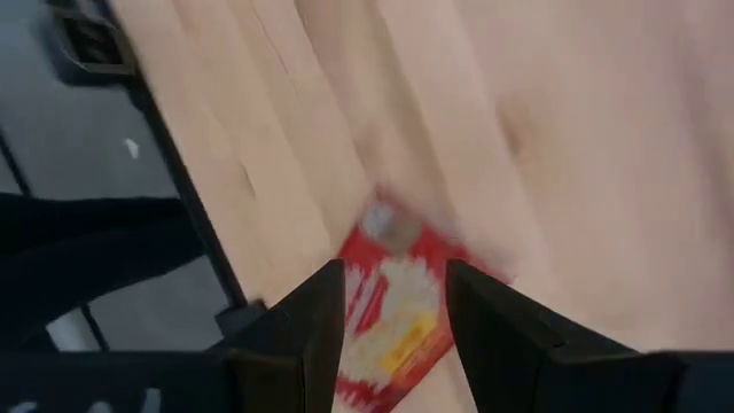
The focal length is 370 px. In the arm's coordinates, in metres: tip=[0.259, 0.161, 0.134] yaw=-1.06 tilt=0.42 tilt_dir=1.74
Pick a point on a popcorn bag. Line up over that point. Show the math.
Popcorn bag: at (396, 254)
Going straight down, the gripper lands at: (465, 194)
Offset right in the picture: about -0.044 m
Offset up in the picture: about -0.045 m
Picture right, in the arm's axes = (cos(yaw), sin(yaw)) = (cos(-1.06), sin(-1.06)) = (0.489, -0.872)
Picture up, in the arm's axes = (-sin(yaw), cos(yaw)) = (0.872, 0.489)
Move = offset right * picture right + offset up * picture up = -0.044 * (0.489, -0.872) + (-0.045) * (0.872, 0.489) = (-0.061, 0.016) m
Goal = tip + move = (0.259, 0.161) + (-0.061, 0.016) = (0.198, 0.177) m
Distance to move = sqrt((-0.061)^2 + 0.016^2) = 0.063 m
Lined up before the move (within 0.02 m)? 0.063 >= 0.02, so no
